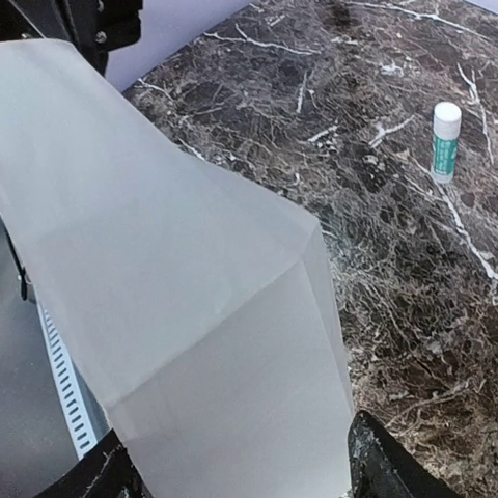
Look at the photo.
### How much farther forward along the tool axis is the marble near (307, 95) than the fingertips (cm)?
Looks like 41 cm.

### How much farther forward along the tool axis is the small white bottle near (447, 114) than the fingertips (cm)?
Looks like 20 cm.

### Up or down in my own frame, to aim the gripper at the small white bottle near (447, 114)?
The gripper should go up.

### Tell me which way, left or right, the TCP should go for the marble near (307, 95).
Easy: right.

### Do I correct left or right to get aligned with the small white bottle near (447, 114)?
The small white bottle near (447, 114)? right.

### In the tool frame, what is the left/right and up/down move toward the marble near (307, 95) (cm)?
The gripper should go 8 cm right and 8 cm up.

